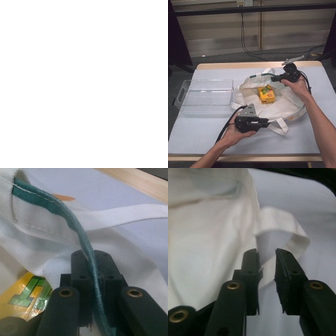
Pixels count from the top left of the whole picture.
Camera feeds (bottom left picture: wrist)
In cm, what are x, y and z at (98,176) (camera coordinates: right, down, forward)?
(2.7, -14.3, 33.6)

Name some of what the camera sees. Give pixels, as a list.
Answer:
- yellow box [19,297]

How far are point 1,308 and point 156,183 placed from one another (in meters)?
0.320

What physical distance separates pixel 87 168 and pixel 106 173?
44mm

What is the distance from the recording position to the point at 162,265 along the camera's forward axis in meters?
0.206

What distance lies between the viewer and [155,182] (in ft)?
1.087

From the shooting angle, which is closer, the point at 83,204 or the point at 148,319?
the point at 148,319

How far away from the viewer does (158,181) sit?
13.07 inches

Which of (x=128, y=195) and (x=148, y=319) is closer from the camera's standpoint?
(x=148, y=319)

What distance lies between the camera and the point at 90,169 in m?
0.354

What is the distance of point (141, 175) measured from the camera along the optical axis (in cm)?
35.2

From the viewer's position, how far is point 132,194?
291 mm

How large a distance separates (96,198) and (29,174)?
0.183 meters

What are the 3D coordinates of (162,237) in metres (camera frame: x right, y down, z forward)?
(0.100, -0.019, 0.230)

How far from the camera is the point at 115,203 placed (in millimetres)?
283

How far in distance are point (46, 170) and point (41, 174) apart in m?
0.014

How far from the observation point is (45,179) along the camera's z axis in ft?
1.186
